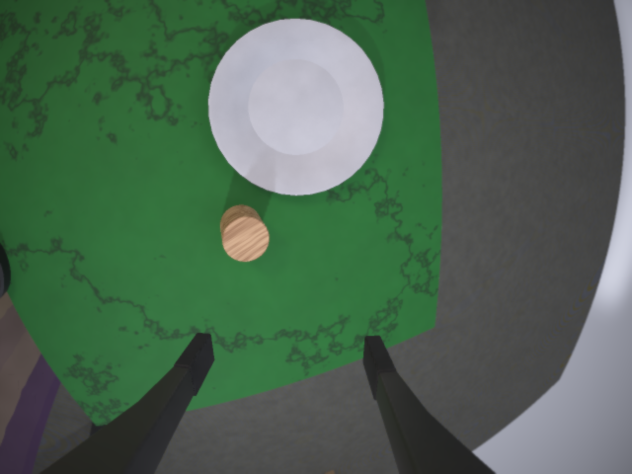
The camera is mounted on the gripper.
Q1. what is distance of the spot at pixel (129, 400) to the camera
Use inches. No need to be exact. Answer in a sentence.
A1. Looking through the camera, the spot at pixel (129, 400) is about 13 in away.

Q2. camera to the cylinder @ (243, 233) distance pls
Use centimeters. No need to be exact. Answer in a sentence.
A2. The z-distance from the camera to the cylinder @ (243, 233) is 26 cm.

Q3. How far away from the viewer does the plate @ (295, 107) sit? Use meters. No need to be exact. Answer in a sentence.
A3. The distance from the camera to the plate @ (295, 107) is 0.28 m.

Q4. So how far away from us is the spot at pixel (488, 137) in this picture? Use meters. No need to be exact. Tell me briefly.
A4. The depth of the spot at pixel (488, 137) is 1.50 m.

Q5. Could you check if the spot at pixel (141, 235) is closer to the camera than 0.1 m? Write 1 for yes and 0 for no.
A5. 0

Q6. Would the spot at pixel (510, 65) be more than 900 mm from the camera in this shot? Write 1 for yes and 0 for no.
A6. 1

